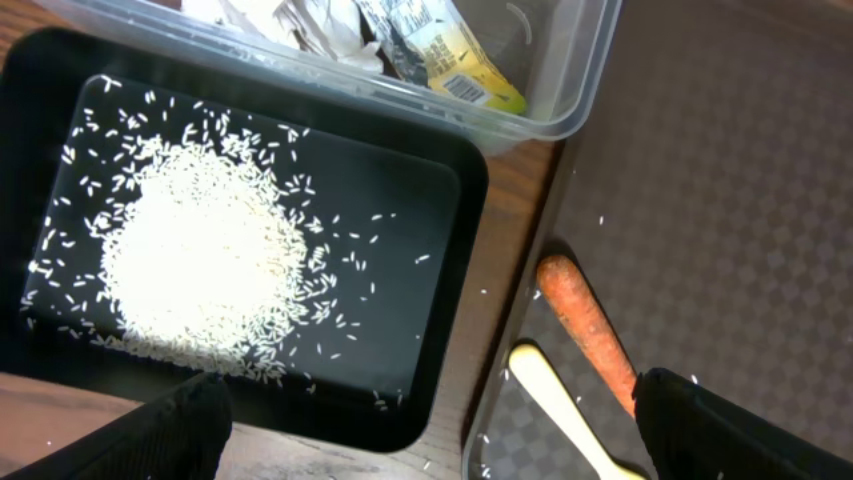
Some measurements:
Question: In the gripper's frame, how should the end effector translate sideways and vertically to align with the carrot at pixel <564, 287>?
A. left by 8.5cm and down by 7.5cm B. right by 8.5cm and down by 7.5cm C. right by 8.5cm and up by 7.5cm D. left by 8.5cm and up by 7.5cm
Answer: B. right by 8.5cm and down by 7.5cm

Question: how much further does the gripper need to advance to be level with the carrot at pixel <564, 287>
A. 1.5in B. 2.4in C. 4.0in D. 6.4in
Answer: D. 6.4in

